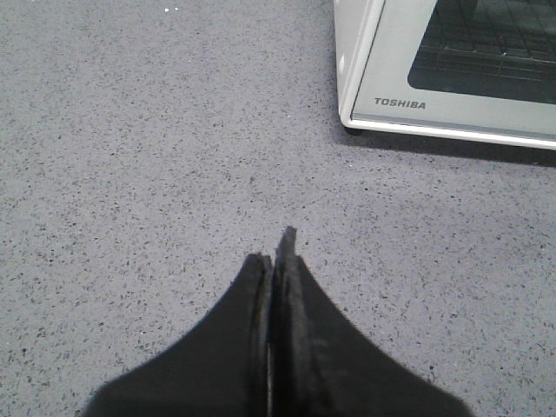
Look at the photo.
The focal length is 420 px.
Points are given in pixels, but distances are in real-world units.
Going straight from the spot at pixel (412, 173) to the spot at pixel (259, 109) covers 0.150 m.
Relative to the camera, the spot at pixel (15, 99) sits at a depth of 0.381 m.
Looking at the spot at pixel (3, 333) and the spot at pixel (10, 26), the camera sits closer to the spot at pixel (3, 333).
